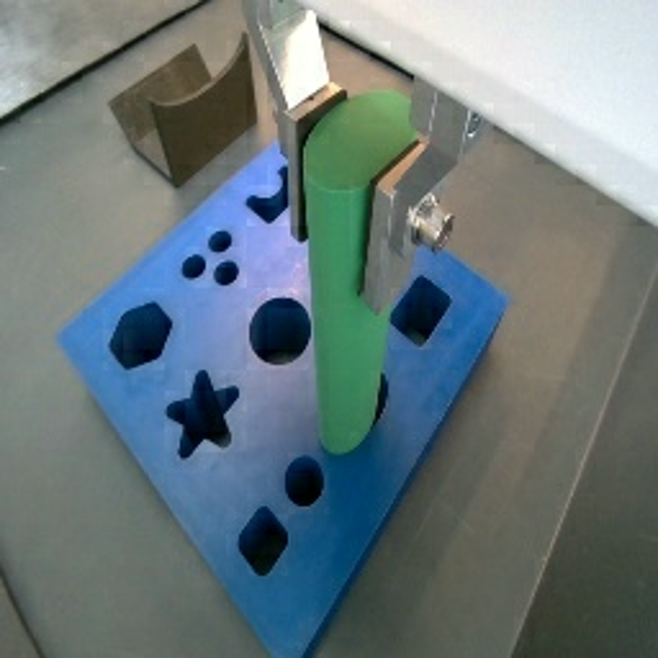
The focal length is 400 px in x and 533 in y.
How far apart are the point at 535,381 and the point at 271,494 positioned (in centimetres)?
21.8

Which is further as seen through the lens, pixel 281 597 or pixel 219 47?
pixel 219 47

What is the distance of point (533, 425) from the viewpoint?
0.976ft

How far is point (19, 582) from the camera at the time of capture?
0.843 feet

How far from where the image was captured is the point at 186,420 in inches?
10.52

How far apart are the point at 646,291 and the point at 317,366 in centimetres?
33.1

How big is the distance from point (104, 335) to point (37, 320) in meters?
0.121

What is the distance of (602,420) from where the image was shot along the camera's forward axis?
29.7cm

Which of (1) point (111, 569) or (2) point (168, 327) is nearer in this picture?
(1) point (111, 569)

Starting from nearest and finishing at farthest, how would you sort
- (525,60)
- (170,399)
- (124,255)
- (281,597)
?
1. (525,60)
2. (281,597)
3. (170,399)
4. (124,255)

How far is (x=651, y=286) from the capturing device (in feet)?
1.156

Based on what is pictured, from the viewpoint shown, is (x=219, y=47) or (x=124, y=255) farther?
(x=219, y=47)

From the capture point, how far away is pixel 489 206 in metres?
0.400

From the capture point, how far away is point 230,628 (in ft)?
0.801

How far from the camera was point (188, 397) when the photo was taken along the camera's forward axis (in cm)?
25.8

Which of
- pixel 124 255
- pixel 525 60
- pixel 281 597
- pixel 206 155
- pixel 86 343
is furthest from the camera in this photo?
pixel 206 155

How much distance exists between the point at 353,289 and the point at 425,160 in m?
0.045

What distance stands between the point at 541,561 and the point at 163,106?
0.411 m

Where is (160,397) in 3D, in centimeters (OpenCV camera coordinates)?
(-10.3, 3.1, 25.8)

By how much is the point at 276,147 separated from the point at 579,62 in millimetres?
329

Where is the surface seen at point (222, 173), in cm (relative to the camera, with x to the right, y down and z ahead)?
(-10.6, -12.8, 43.2)

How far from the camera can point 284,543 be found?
258 millimetres

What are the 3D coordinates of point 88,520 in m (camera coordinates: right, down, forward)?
(-0.159, 0.097, 0.273)
